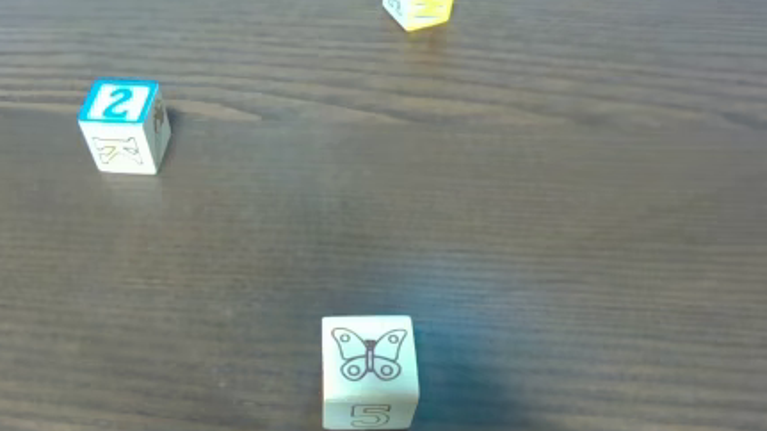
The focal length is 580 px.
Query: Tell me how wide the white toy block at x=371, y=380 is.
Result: 2.8cm
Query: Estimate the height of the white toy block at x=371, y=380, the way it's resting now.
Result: 3.4cm
